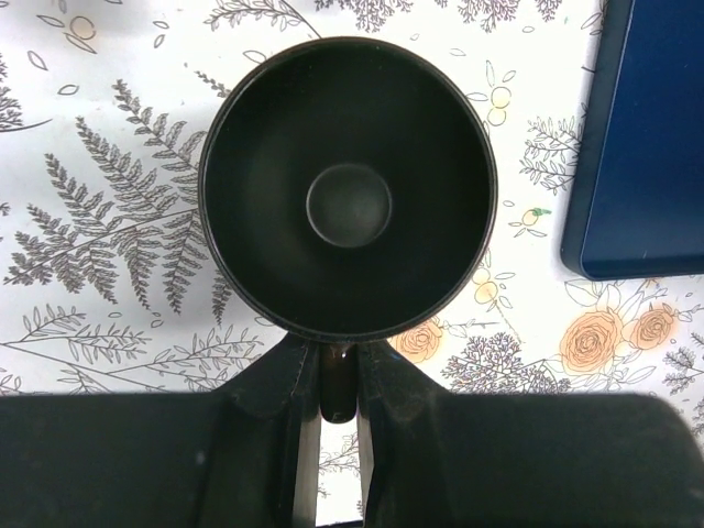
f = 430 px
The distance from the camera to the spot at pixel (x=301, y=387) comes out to 8 cm.
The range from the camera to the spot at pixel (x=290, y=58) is 9 cm.
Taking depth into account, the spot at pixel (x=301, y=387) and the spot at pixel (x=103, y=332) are 14 cm apart.
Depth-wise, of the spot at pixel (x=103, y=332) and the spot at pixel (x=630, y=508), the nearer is the spot at pixel (x=630, y=508).
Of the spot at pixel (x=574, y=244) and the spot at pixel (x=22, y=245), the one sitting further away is the spot at pixel (x=574, y=244).
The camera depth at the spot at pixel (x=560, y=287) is 22 cm.
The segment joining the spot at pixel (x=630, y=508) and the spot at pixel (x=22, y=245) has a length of 20 cm.
